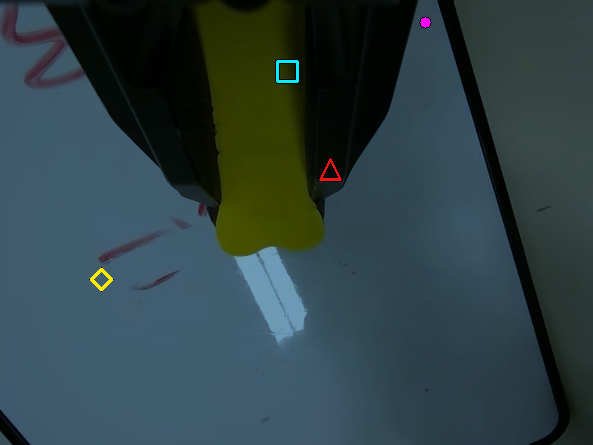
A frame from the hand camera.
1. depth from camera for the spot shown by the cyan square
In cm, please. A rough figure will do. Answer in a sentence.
The camera sees the spot shown by the cyan square at a depth of 8cm.
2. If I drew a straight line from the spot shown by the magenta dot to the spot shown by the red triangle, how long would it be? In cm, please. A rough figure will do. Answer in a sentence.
In the real scene, the spot shown by the magenta dot and the spot shown by the red triangle are separated by 7cm, point to point.
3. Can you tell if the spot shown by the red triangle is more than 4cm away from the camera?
Yes
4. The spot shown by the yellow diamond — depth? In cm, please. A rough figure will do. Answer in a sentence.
Seen from the camera, the spot shown by the yellow diamond lies at a depth of 13cm.
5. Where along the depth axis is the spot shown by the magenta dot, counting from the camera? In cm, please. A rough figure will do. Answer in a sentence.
Looking through the camera, the spot shown by the magenta dot is about 11cm away.
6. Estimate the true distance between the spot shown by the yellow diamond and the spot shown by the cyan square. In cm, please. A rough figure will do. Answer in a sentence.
The spot shown by the yellow diamond and the spot shown by the cyan square are 10cm apart.
